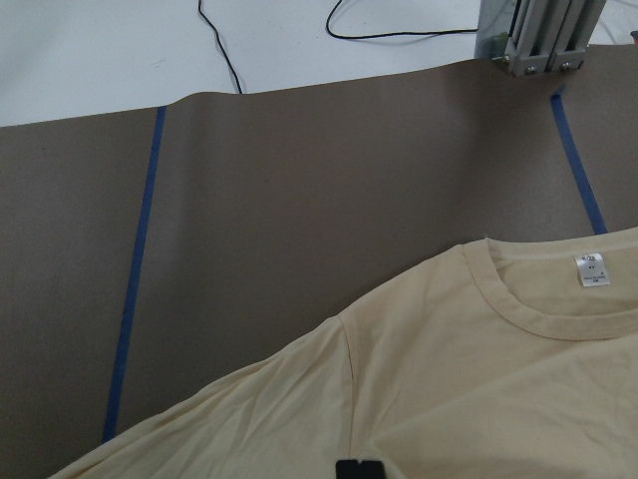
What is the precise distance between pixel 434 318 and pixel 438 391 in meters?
0.054

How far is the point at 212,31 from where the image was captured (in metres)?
0.721

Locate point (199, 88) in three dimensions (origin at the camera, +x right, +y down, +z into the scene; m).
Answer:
(-0.174, -0.216, 0.665)

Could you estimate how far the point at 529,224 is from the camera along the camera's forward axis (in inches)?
15.09

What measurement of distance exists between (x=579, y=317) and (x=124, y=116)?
486 mm

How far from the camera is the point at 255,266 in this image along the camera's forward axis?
0.402 meters

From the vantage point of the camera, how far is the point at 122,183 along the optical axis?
468mm

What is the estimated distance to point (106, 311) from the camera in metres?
0.403

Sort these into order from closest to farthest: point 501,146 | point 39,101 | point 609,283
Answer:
point 609,283
point 501,146
point 39,101

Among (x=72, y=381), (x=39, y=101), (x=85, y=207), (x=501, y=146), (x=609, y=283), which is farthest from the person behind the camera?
(x=39, y=101)

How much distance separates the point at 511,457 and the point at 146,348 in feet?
0.943

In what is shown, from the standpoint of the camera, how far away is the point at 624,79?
436mm

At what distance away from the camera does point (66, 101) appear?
69.2cm

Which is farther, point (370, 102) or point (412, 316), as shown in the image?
point (370, 102)

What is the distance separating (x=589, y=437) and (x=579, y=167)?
0.726 ft

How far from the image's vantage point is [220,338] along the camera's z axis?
14.83 inches

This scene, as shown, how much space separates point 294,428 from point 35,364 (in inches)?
9.14

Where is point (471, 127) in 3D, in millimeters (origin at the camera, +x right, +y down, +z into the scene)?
(143, -105, 437)

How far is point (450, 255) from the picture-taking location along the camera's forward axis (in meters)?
0.376

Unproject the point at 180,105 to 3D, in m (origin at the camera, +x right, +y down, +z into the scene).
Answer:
(-0.153, -0.146, 0.506)

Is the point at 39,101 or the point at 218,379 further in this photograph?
the point at 39,101

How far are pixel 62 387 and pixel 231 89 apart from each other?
44.3 centimetres
